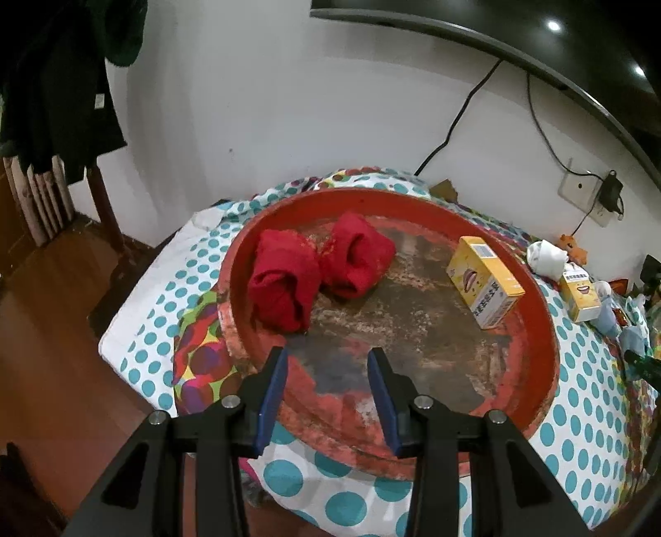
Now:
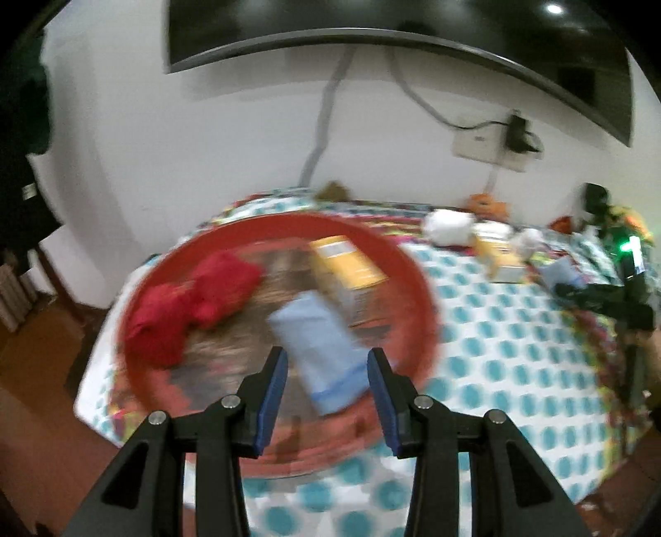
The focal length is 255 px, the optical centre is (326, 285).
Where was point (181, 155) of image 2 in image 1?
[292, 106]
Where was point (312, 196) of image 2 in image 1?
[427, 188]
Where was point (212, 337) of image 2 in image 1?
[342, 307]
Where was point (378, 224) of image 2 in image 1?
hidden
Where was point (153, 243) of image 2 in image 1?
[226, 188]
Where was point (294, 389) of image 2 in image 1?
[438, 382]
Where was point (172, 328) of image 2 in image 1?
[312, 286]
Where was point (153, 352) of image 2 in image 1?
[280, 310]
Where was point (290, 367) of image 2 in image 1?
[429, 357]
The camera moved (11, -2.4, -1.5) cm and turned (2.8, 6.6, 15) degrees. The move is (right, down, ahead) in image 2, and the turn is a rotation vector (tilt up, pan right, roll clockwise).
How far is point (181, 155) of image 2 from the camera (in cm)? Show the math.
Match in image 1: (292, 106)
Lens distortion: too large to triangulate
Depth ≈ 44.0 cm
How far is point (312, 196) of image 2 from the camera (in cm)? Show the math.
Match in image 1: (427, 188)
Lens distortion: too large to triangulate
Depth ≈ 45.0 cm
